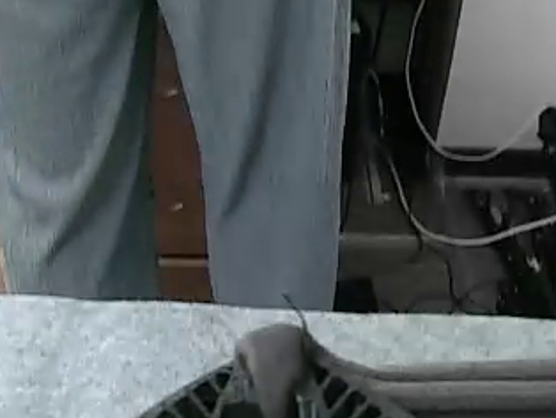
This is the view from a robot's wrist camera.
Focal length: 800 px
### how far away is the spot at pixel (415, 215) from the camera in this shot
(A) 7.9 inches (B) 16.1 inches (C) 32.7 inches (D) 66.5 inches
(D) 66.5 inches

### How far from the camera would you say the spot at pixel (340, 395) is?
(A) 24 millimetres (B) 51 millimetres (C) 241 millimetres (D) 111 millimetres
(D) 111 millimetres

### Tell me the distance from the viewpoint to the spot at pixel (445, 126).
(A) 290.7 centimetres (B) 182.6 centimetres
(B) 182.6 centimetres

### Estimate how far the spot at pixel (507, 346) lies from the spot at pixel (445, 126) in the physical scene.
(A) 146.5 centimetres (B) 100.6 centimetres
(A) 146.5 centimetres

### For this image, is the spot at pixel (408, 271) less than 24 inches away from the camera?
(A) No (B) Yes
(A) No

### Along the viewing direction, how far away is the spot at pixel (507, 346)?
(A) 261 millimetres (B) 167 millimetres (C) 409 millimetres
(C) 409 millimetres

